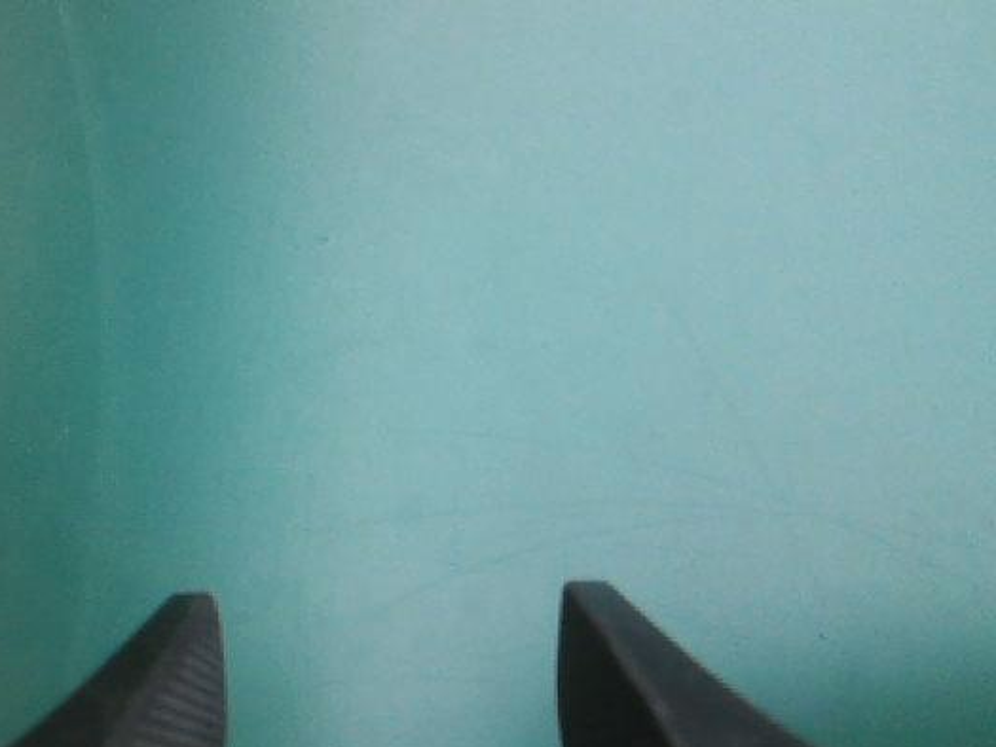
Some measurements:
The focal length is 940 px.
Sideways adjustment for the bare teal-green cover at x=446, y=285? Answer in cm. Right by 2.5 cm.
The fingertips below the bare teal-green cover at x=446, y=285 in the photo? Yes.
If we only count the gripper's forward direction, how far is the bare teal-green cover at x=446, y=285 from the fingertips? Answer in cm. 24.7 cm.
